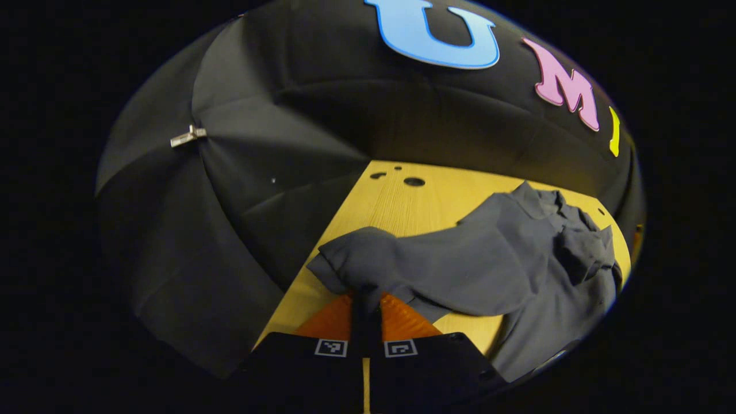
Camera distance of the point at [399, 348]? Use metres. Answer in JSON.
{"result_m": 0.061}

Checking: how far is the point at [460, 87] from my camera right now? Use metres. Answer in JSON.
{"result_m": 0.283}

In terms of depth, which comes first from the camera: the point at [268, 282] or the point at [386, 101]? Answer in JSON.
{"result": "point at [386, 101]"}

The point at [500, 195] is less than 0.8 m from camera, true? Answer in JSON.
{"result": true}

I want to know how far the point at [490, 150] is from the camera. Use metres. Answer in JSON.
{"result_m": 0.400}

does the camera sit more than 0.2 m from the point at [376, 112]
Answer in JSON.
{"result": true}

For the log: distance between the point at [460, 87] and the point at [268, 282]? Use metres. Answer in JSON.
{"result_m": 0.858}

